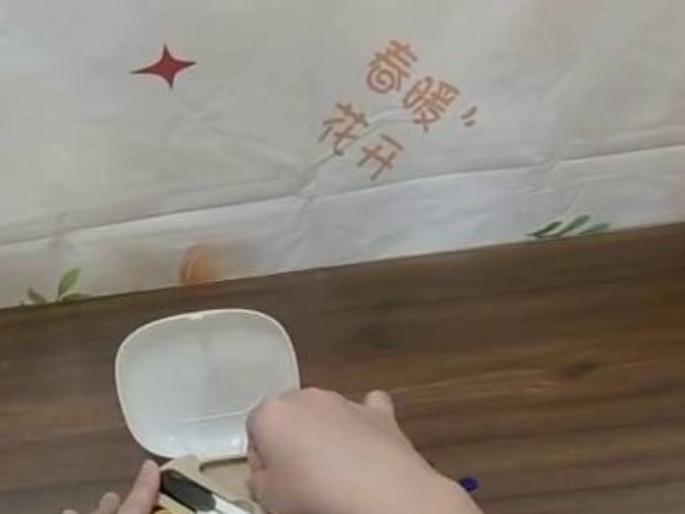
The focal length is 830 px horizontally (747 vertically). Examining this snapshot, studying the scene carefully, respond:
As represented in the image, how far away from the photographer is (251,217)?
0.68 m

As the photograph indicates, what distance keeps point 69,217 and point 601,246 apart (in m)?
0.45

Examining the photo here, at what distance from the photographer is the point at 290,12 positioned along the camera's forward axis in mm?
577

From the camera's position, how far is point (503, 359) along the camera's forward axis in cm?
65.1

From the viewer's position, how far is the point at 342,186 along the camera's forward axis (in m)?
0.68

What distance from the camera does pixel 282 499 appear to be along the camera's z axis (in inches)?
16.47

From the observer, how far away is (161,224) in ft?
2.20

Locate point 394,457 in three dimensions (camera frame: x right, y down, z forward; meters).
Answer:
(0.025, 0.109, 0.406)

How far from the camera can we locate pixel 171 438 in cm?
52.8

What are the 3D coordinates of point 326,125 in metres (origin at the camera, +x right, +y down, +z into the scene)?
(-0.014, -0.108, 0.644)

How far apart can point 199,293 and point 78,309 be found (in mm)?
106

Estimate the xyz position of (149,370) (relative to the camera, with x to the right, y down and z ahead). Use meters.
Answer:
(-0.122, 0.079, 0.514)

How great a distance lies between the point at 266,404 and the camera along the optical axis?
0.45 meters

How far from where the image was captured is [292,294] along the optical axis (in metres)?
0.71
